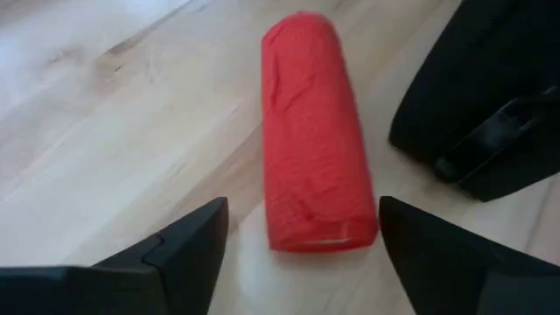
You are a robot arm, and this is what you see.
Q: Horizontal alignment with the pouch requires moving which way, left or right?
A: right
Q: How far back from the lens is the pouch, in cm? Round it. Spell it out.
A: nine centimetres
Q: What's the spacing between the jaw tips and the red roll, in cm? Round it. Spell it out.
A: three centimetres
